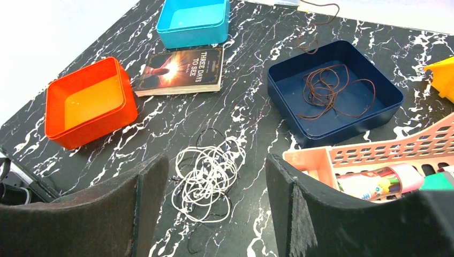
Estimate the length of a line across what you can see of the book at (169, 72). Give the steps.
True size ≈ 21.5 cm
Opposite edges: (140, 75), (222, 68)
Apparent size = √((222 - 140)² + (75 - 68)²) = 82 px
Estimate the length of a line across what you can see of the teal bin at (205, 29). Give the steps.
True size ≈ 19.8 cm
Opposite edges: (157, 24), (228, 24)
Apparent size = 228 - 157 = 71 px
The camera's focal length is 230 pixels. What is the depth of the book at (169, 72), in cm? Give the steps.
Distance = focal length × true size / apparent size = 230 × 21.5 / 82 = 60.3 cm
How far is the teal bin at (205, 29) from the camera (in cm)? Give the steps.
Distance = focal length × true size / apparent size = 230 × 19.8 / 71 = 64.1 cm
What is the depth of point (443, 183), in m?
0.333
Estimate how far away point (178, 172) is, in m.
0.449
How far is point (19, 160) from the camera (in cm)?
54.4
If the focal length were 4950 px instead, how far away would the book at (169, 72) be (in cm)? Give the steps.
Distance = focal length × true size / apparent size = 4950 × 21.5 / 82 = 1297.9 cm
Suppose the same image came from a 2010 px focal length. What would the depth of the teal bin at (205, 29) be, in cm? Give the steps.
Distance = focal length × true size / apparent size = 2010 × 19.8 / 71 = 560.5 cm
